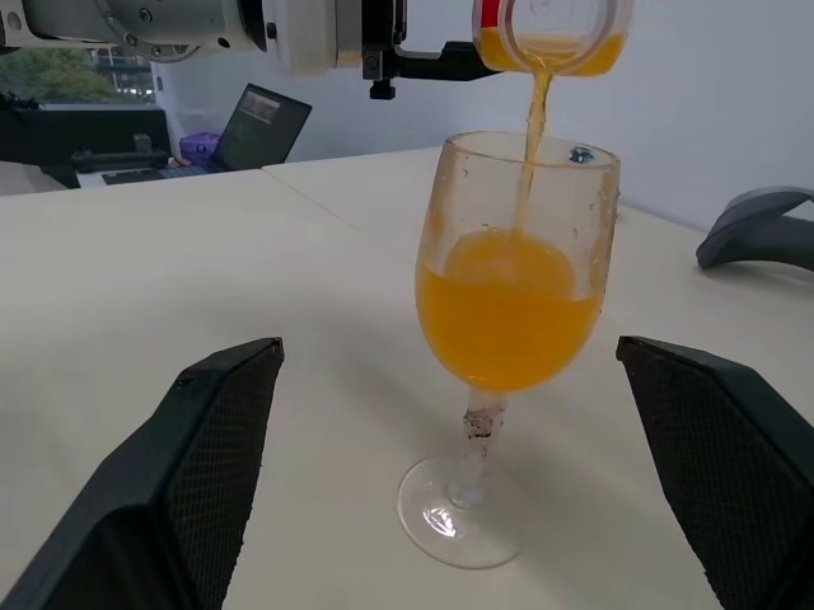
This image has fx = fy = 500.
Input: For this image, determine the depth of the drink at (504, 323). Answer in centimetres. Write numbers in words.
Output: seventeen centimetres
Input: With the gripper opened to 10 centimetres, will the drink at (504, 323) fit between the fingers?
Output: yes
